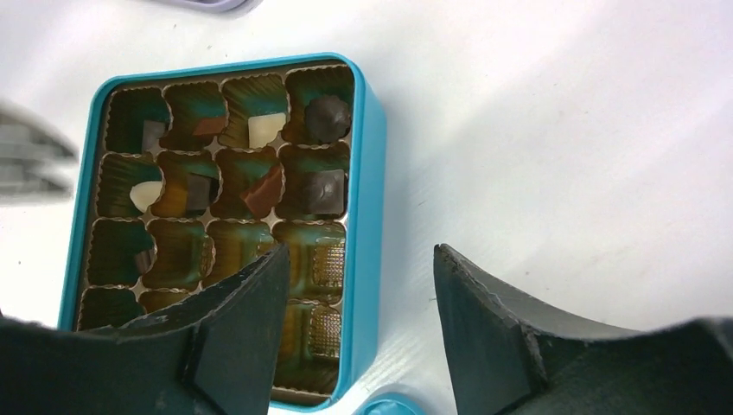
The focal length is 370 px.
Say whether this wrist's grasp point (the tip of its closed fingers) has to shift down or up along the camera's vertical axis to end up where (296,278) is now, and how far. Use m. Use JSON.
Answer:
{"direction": "down", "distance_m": 0.026}

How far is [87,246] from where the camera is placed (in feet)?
0.76

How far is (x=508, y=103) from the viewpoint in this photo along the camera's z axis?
0.23 meters

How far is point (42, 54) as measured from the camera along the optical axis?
1.135 feet

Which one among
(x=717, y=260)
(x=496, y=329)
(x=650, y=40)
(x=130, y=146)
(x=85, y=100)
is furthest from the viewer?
(x=85, y=100)

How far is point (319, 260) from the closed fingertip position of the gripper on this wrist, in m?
0.10

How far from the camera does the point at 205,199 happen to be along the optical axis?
0.801 ft

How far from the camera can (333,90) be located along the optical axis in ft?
0.73

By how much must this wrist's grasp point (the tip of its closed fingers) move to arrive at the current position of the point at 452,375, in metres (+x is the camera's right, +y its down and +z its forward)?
(0.029, 0.036, -0.032)

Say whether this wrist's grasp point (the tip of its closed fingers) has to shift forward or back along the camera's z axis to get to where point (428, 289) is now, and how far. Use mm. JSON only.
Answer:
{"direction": "forward", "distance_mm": 75}

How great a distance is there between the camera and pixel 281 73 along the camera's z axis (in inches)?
8.32

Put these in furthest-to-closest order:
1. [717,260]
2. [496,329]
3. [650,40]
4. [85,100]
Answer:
[85,100]
[650,40]
[717,260]
[496,329]

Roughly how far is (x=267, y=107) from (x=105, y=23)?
0.21 metres

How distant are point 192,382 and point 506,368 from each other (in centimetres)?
5.8

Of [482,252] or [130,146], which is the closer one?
[482,252]

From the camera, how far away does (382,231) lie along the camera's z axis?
236 millimetres

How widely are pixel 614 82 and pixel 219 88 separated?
0.23m

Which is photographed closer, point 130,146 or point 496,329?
point 496,329

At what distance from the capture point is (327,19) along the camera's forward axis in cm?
26.9

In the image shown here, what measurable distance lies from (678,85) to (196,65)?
0.32 metres

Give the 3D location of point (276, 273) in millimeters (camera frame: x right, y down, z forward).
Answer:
(-30, 22, 125)

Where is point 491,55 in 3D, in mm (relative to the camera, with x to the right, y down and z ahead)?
(80, -96, 234)

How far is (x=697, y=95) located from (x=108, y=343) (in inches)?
10.80

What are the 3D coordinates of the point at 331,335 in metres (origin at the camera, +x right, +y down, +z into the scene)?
(-0.021, 0.079, 0.231)

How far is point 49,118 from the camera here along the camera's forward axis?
0.33 m

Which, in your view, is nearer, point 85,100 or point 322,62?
point 322,62

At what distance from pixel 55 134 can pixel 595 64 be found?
16.63 inches
